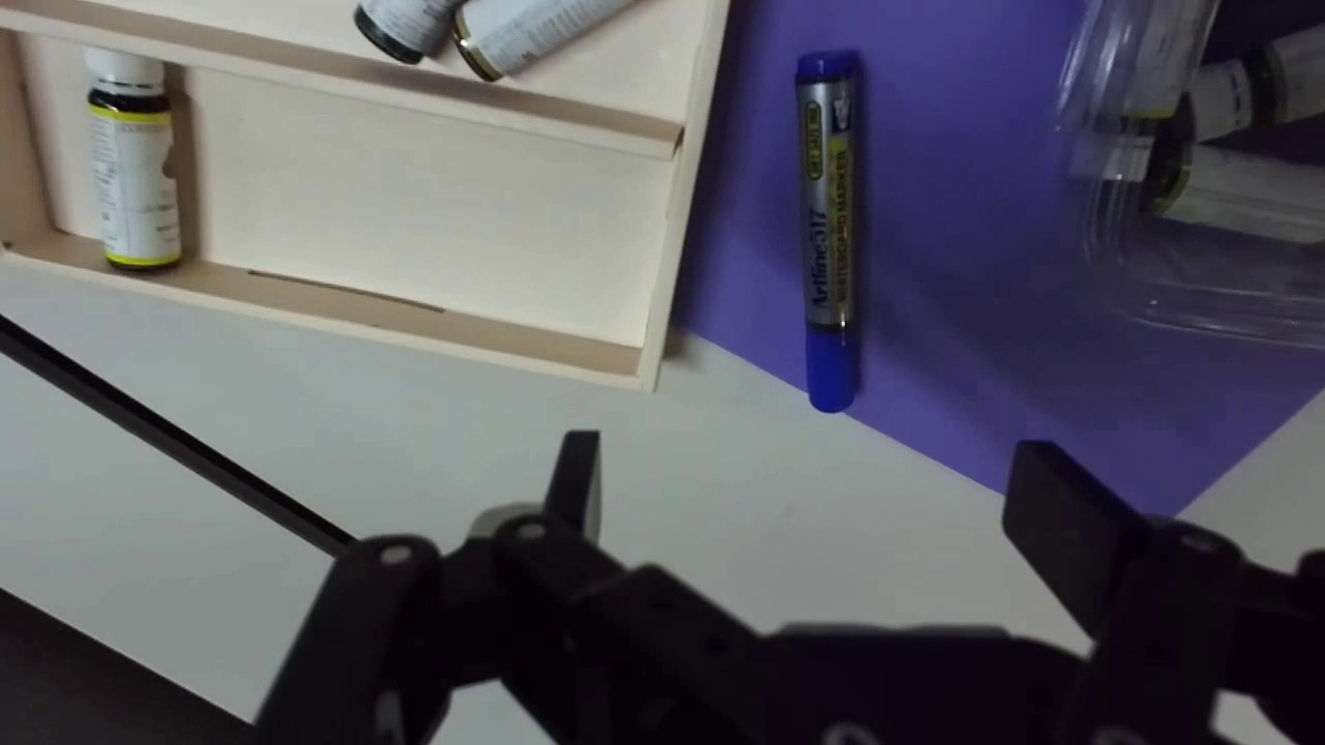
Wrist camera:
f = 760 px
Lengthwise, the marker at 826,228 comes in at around 13 cm.
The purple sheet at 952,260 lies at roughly 27 cm from the camera.
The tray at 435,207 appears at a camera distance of 28 cm.
